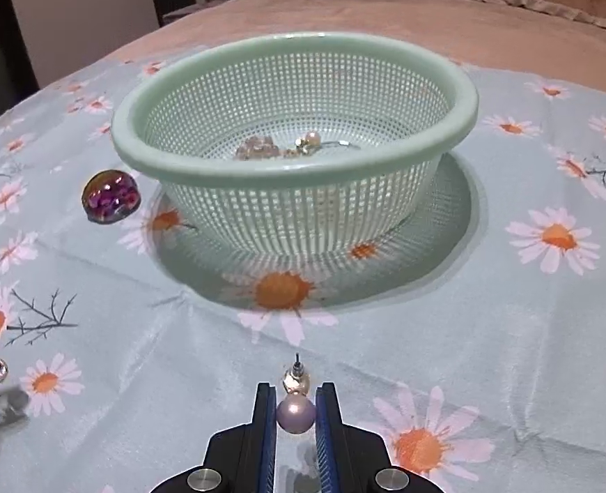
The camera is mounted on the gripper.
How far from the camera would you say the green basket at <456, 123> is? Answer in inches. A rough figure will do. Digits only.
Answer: 7
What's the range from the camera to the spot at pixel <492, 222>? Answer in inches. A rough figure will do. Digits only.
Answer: 9
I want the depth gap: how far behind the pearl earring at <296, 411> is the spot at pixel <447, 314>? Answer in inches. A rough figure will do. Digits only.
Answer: 3
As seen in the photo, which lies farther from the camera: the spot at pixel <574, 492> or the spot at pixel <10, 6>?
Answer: spot at pixel <10, 6>
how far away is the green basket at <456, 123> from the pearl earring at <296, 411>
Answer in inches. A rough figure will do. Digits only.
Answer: 6
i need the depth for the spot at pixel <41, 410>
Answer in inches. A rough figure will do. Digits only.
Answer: 7
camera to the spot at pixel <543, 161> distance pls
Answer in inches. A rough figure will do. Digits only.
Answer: 11
